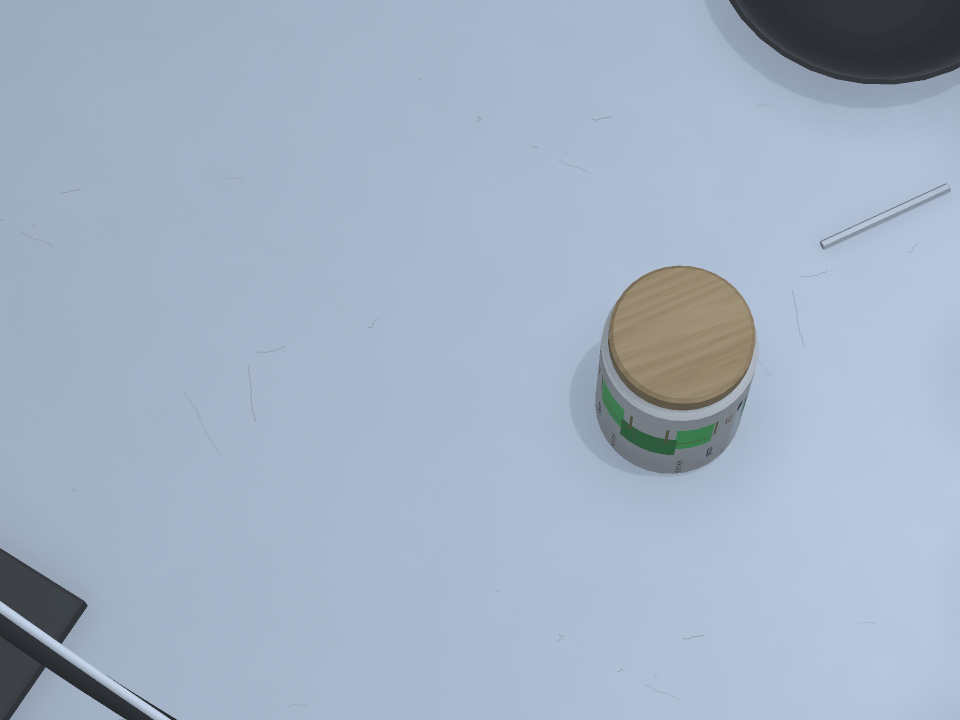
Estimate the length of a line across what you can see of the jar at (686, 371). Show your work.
Physical span ≈ 7.6 cm
Edges: (600, 354), (750, 384)
Span in pixels = √((750 − 600)² + (384 − 354)²) = 153 px
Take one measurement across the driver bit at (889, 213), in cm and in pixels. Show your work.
Physical span ≈ 8.0 cm
Edges: (821, 245), (948, 187)
Span in pixels = √((948 − 821)² + (245 − 187)²) = 140 px
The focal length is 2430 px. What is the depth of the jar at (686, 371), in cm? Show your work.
Distance from the camera = focal length × physical span ÷ span in pixels = 2430 × 7.6 ÷ 153 = 120.7 cm
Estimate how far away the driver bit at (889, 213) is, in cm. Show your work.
Distance from the camera = focal length × physical span ÷ span in pixels = 2430 × 8.0 ÷ 140 = 138.9 cm
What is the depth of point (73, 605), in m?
1.267
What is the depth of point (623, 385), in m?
1.211
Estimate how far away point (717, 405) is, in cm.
120.7
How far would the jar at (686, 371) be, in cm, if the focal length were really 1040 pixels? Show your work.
Distance from the camera = focal length × physical span ÷ span in pixels = 1040 × 7.6 ÷ 153 = 51.7 cm
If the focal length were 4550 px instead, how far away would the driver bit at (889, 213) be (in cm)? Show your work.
Distance from the camera = focal length × physical span ÷ span in pixels = 4550 × 8.0 ÷ 140 = 260.0 cm
